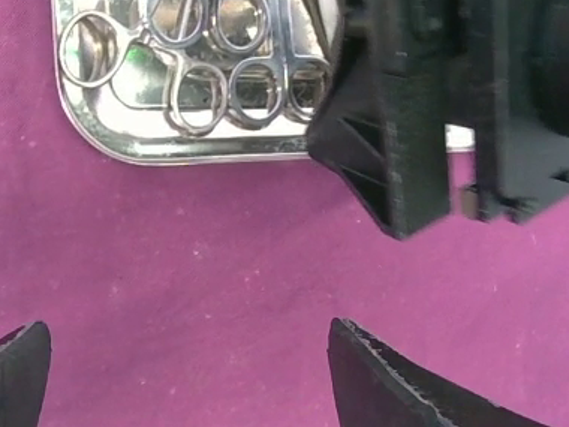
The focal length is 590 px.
### Looking at this photo, is the surface at (160, 417) farther from the camera than the surface at (345, 336)?
yes

### Estimate depth: the surface at (190, 149). Measure in meters. Just the number.
0.238

### I need to know if the surface at (12, 53) is closer than 0.3 m to the camera.
yes

### Give me the depth of the surface at (322, 220). Measure in meters. Just the number.
0.272

### Please identify which of the surface at (568, 158) and the surface at (393, 328) is nearest the camera.
surface at (568, 158)

